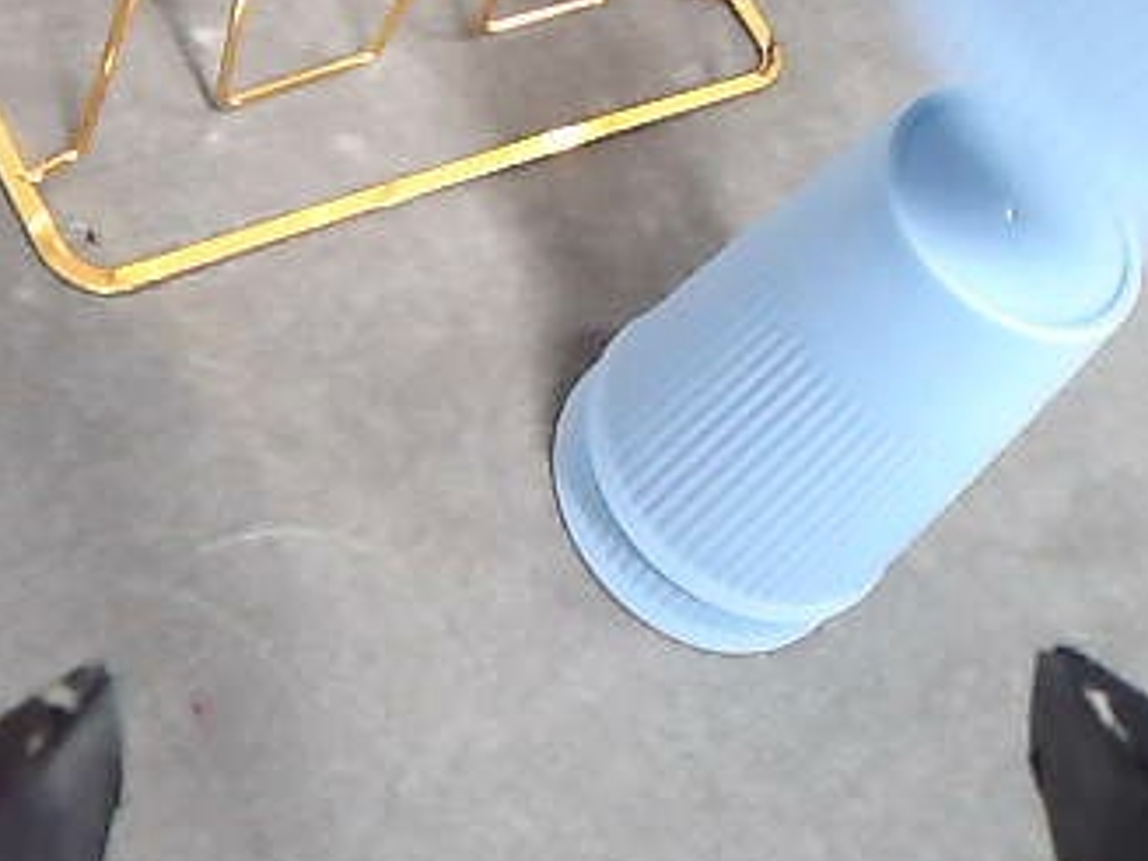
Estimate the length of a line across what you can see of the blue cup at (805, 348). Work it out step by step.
Real span ~ 6.9 cm
Edges: (711, 259), (957, 492)
Span in pixels = sqrt((957 - 711)**2 + (492 - 259)**2) = 339 px
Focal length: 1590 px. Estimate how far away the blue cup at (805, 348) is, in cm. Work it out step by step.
Depth = focal length * real span / span in pixels = 1590 * 6.9 / 339 = 32.4 cm
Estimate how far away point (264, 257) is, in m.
0.376
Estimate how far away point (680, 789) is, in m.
0.353
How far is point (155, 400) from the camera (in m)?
0.348
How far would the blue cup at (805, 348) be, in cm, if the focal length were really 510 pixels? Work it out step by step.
Depth = focal length * real span / span in pixels = 510 * 6.9 / 339 = 10.4 cm
